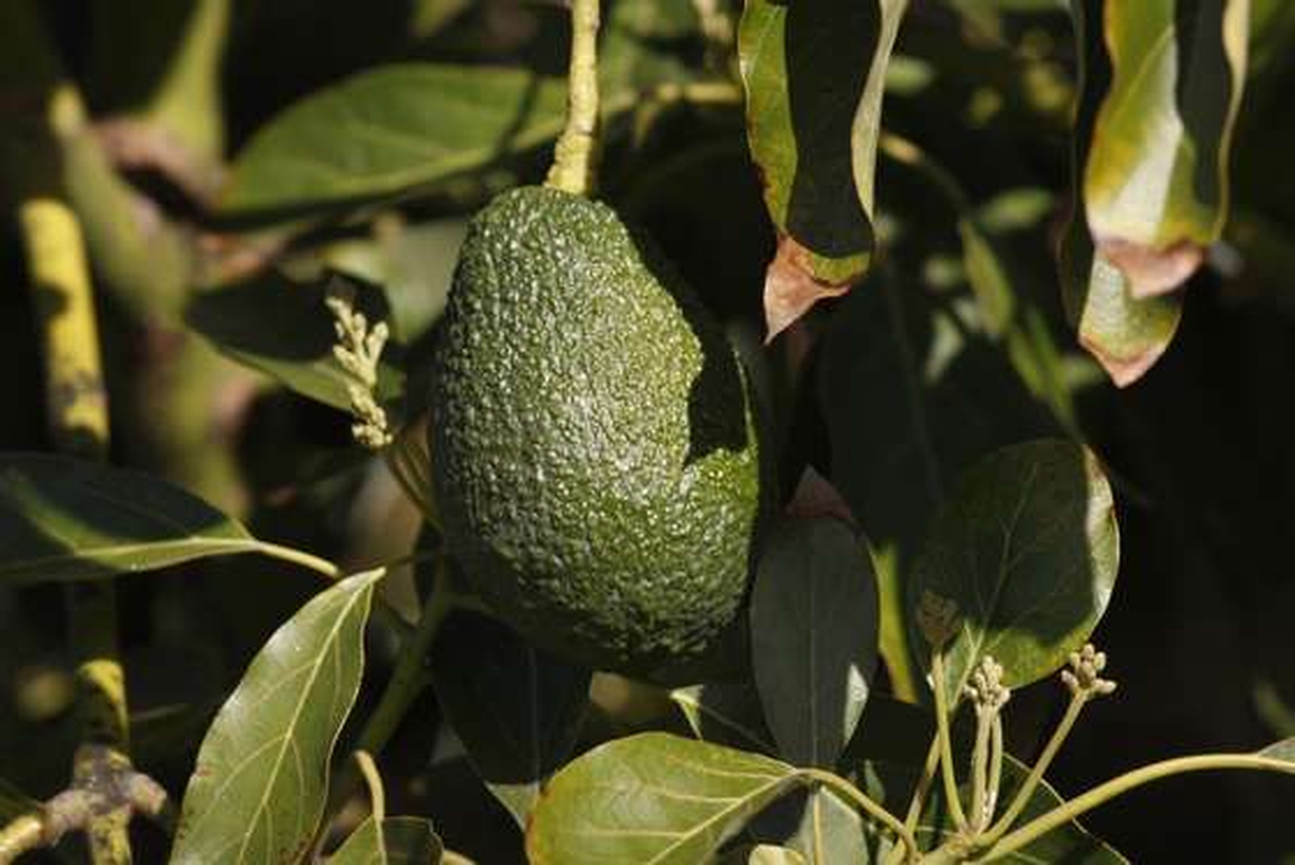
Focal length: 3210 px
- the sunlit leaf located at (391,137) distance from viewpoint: 857 mm
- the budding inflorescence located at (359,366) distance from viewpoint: 663 mm
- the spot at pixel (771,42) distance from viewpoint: 614 mm
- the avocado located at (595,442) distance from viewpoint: 627 mm
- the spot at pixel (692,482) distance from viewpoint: 633 mm
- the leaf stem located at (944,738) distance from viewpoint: 613 mm
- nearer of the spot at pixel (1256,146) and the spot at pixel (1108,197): the spot at pixel (1108,197)
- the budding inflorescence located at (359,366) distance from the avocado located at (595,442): 63 mm
